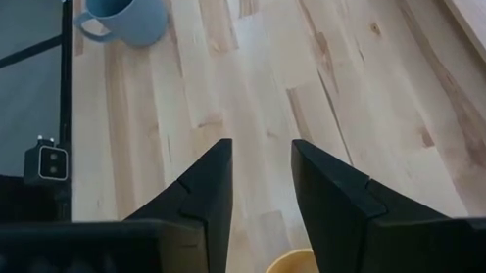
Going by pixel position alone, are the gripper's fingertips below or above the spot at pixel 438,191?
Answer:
above
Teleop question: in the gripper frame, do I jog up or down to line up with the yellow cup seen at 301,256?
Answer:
down
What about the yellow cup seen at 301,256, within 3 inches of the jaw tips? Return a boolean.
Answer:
false
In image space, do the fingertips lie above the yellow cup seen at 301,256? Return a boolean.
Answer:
true
